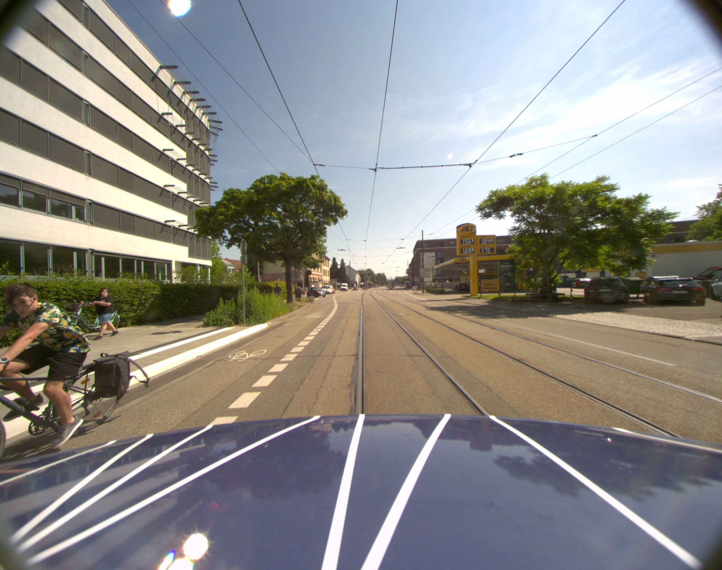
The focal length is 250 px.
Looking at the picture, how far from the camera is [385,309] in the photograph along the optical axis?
55.1 feet

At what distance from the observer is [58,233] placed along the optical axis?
14201mm

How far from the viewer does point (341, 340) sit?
7.68 metres

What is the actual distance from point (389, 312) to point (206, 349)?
33.6ft

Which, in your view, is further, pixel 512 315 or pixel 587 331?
pixel 512 315

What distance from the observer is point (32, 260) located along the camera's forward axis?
17.0m

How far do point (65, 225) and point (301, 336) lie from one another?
1687 centimetres

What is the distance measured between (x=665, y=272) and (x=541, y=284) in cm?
1605

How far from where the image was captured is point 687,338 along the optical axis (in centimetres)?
718

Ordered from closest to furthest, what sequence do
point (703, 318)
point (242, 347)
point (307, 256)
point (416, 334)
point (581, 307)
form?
point (242, 347) → point (416, 334) → point (703, 318) → point (581, 307) → point (307, 256)

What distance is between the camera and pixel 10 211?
484 inches

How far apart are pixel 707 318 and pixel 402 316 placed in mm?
11502

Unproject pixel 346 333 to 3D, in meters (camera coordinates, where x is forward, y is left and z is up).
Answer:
(9.06, 0.57, -1.62)

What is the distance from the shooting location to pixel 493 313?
13703 millimetres

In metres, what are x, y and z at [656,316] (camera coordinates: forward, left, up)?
(10.78, -12.50, -1.19)

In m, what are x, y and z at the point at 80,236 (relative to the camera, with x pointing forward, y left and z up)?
(15.31, 17.00, 3.11)

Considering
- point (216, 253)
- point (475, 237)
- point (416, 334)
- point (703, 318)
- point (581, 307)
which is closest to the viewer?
point (416, 334)

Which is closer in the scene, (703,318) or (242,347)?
(242,347)

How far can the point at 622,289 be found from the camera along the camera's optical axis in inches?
568

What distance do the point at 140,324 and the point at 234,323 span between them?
3.95 m

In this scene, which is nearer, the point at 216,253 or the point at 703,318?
the point at 703,318

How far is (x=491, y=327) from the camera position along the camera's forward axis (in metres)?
9.50

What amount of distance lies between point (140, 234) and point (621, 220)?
32.0m
